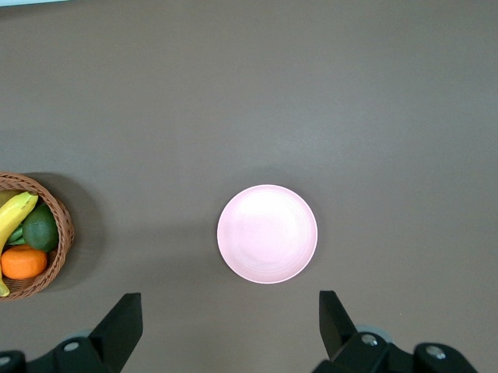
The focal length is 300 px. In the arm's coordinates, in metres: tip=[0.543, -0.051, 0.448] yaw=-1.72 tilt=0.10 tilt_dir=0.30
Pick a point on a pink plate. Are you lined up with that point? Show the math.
Pink plate: at (267, 224)
Where the gripper would land: (253, 211)
Error right in the picture ≈ 0.028 m
Error up in the picture ≈ -0.028 m
Picture right, in the arm's axes = (cos(yaw), sin(yaw)) = (cos(-1.72), sin(-1.72)) = (-0.149, -0.989)
Picture up, in the arm's axes = (-sin(yaw), cos(yaw)) = (0.989, -0.149)
Move = error right × picture right + error up × picture up = 0.028 × (-0.149, -0.989) + (-0.028) × (0.989, -0.149) = (-0.032, -0.024) m
Goal = tip + move = (0.543, -0.051) + (-0.032, -0.024) = (0.511, -0.075) m
Length of the move = √((-0.032)² + (-0.024)²) = 0.040 m
Lined up (within 0.02 m)? 0.040 ≥ 0.02, so no
